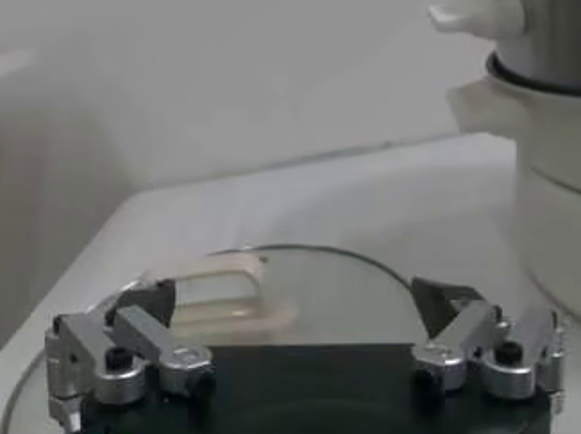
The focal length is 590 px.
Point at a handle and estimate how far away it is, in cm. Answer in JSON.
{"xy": [483, 15], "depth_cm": 32.7}
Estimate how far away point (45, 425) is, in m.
0.36
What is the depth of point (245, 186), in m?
0.70
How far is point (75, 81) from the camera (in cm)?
74.2
